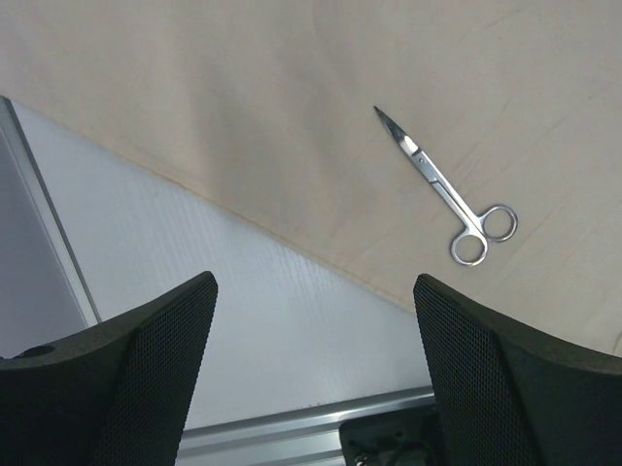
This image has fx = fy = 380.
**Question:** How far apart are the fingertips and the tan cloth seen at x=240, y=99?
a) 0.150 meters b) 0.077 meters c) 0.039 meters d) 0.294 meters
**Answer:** a)

